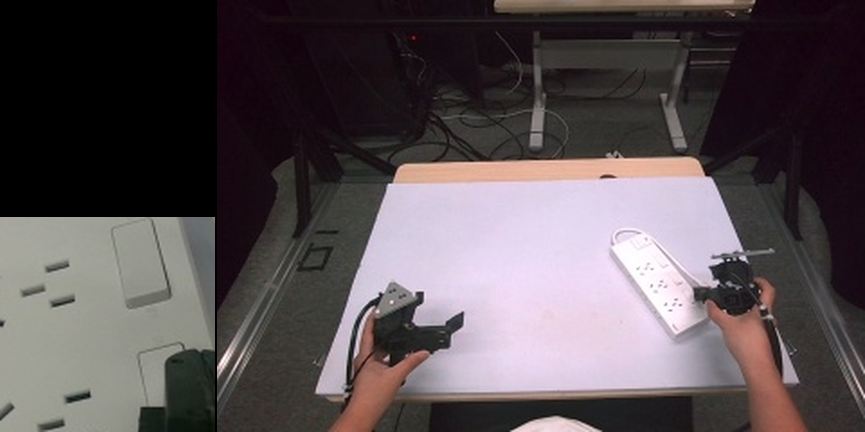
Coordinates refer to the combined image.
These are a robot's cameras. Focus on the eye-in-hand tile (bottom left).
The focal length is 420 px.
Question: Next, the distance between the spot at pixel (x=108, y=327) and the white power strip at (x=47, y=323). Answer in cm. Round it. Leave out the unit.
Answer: 2

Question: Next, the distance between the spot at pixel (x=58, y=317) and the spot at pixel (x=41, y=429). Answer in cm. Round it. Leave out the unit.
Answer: 3

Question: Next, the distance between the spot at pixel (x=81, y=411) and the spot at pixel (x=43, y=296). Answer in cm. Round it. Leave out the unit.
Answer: 4

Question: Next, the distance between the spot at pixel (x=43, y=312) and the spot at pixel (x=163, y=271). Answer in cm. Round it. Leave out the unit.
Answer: 4

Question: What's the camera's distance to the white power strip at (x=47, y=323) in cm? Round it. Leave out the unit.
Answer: 13

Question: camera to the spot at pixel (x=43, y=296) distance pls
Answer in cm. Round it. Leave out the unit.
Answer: 14

